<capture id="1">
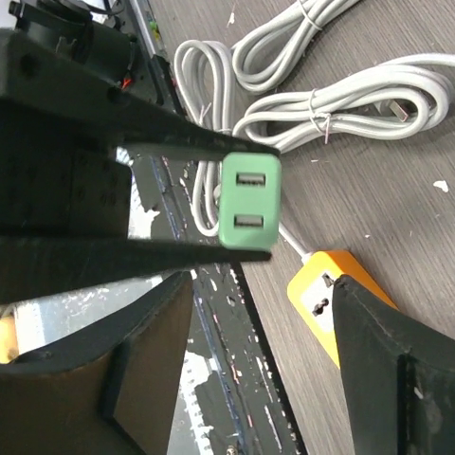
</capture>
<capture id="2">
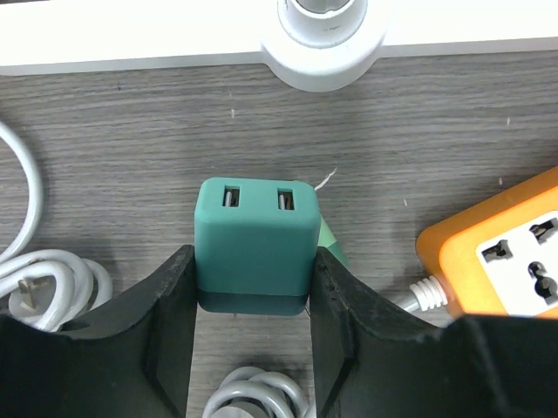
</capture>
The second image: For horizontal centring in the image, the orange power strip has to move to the left.
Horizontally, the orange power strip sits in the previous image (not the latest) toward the right.
